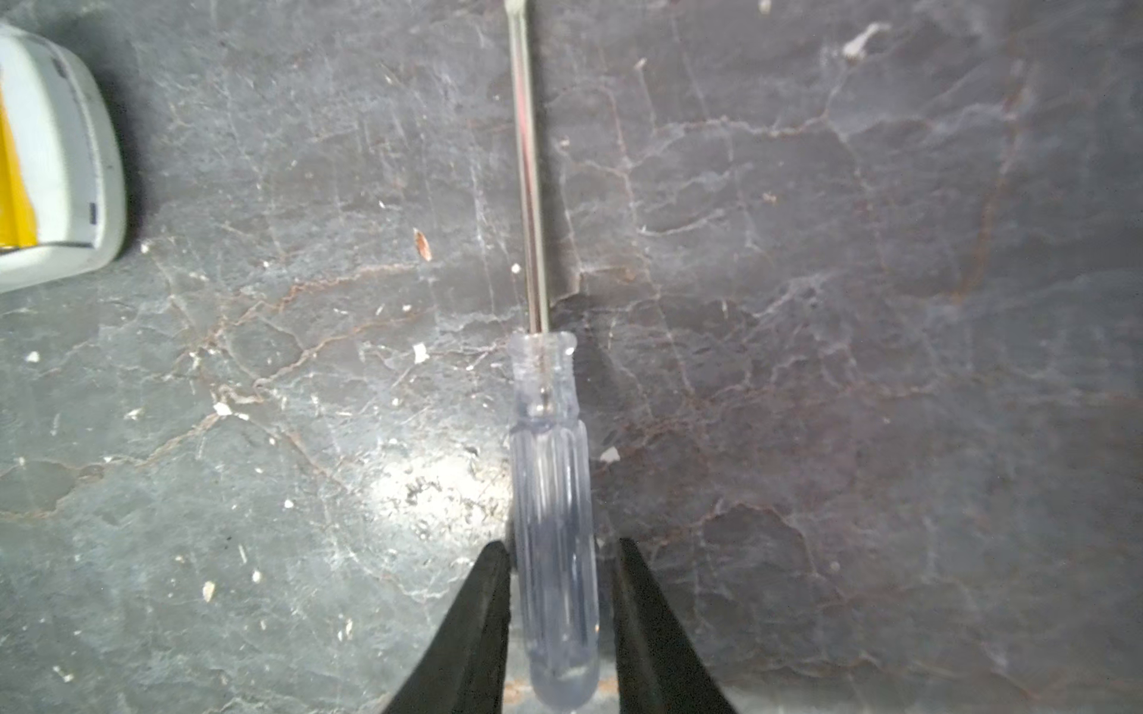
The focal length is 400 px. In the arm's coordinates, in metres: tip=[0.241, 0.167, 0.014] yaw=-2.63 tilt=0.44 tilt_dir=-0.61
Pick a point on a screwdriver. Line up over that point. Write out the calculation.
Screwdriver: pixel (573, 675)
Spot straight below the gripper: (557, 569)
Gap right in the picture ≈ 0.004 m
Gap up in the picture ≈ -0.024 m
Picture right, in the arm's axes = (cos(yaw), sin(yaw)) = (cos(-2.63), sin(-2.63)) = (-0.872, -0.490)
Picture up, in the arm's axes = (-sin(yaw), cos(yaw)) = (0.490, -0.872)
Move = gap right × picture right + gap up × picture up = 0.004 × (-0.872, -0.490) + (-0.024) × (0.490, -0.872) = (-0.015, 0.019) m
New position = tip + move = (0.241, 0.167) + (-0.015, 0.019) = (0.226, 0.186) m
Distance to move = √((-0.015)² + 0.019²) = 0.024 m
Lined up before the move (within 0.02 m)? 0.024 ≥ 0.02, so no
